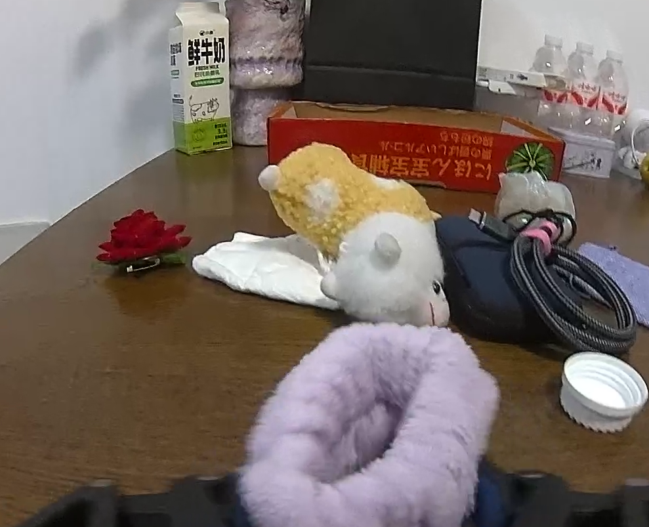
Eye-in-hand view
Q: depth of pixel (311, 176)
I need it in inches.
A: Approximately 11.0 in.
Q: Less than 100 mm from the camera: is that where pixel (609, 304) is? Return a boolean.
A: False
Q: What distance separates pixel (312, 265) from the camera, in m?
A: Approximately 0.300 m.
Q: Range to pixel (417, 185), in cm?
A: Approximately 52.8 cm.
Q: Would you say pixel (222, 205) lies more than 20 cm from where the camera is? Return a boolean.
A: True
